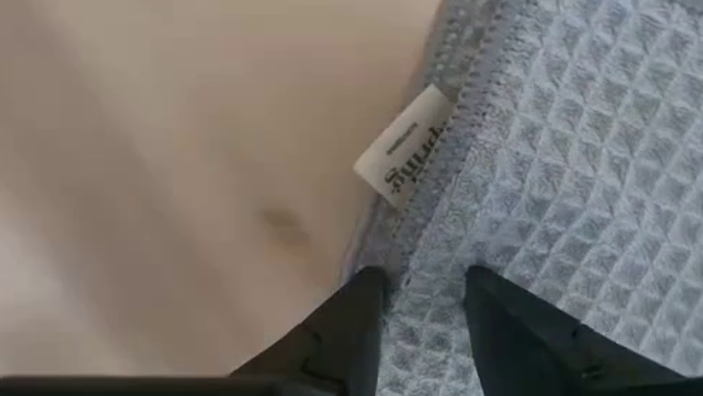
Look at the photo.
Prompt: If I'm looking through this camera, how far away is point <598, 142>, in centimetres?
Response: 9.5 centimetres.

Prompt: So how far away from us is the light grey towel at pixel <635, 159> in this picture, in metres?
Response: 0.096 metres.

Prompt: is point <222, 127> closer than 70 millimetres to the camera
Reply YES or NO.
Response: NO.

